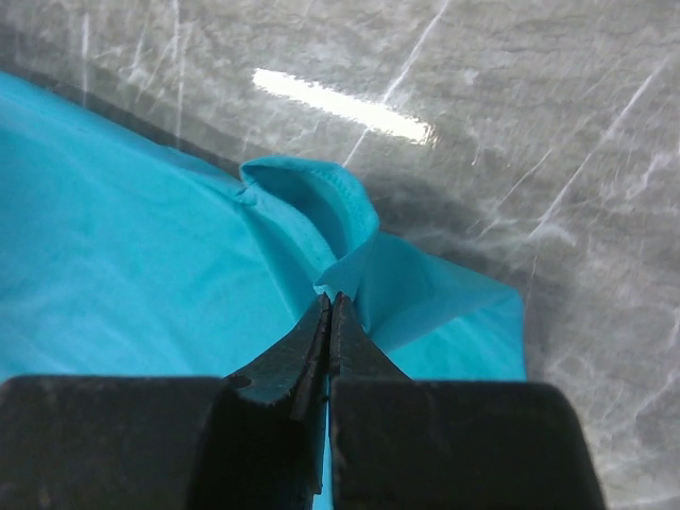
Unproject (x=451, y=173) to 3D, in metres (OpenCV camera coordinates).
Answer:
(0.061, -0.047, 0.249)

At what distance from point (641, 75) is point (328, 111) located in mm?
171

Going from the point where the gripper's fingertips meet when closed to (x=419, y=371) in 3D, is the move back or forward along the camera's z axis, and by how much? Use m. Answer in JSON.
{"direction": "forward", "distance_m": 0.119}

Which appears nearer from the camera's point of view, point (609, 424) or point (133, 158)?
point (609, 424)

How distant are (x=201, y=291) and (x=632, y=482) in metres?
0.329

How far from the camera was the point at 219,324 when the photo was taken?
35.8cm

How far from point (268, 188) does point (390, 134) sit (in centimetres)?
8.7

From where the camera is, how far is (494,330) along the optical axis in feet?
0.815

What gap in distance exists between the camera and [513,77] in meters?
0.226

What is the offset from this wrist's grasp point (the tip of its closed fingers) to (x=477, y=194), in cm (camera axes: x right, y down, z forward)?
(8.1, -5.2, 9.6)

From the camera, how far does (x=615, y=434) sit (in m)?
0.240

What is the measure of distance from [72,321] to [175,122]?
25.4 centimetres

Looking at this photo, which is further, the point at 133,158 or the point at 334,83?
the point at 133,158

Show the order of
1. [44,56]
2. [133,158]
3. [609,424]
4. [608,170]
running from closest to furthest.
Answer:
[608,170], [609,424], [133,158], [44,56]

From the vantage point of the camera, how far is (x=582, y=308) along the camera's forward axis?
23.4 cm

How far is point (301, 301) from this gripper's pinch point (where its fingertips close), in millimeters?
158

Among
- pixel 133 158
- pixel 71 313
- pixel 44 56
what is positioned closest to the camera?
pixel 133 158

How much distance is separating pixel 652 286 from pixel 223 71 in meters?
0.301

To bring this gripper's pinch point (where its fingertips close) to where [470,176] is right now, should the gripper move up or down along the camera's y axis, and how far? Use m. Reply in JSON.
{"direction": "up", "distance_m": 0.063}

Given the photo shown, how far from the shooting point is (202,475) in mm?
31

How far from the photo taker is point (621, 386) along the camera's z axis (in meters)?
0.234

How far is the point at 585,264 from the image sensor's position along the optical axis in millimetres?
229

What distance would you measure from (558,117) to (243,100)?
20.4 cm

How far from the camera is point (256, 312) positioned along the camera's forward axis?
1.109 ft

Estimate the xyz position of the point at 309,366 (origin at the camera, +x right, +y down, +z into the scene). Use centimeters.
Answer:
(-0.8, 2.3, 8.6)

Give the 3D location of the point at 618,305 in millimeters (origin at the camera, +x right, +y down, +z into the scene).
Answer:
(148, 29, 227)
